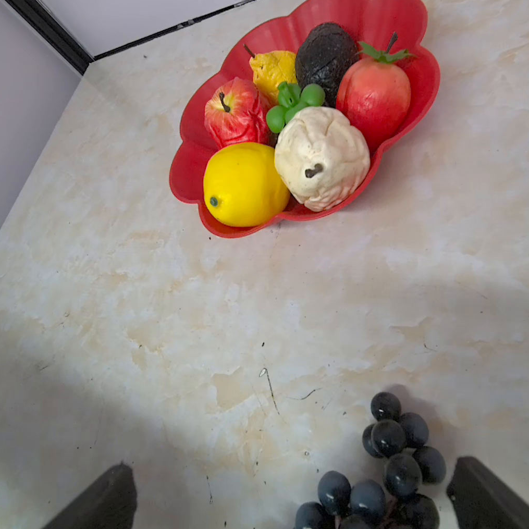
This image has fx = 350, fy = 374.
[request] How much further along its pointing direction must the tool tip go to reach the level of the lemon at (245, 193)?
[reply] Looks like 0.199 m.
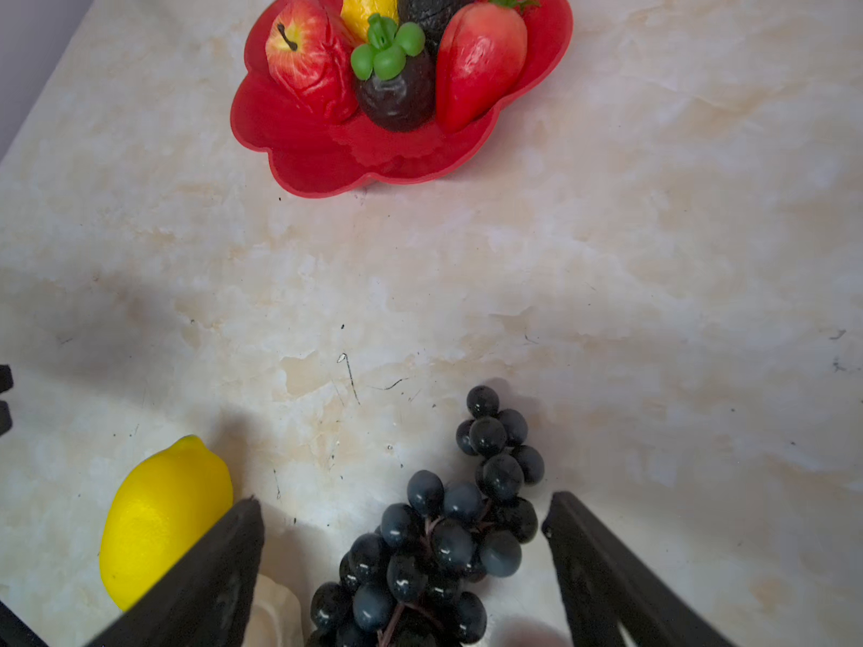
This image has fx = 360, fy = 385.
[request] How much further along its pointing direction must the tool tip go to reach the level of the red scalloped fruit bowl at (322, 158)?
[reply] Looks like 0.248 m.
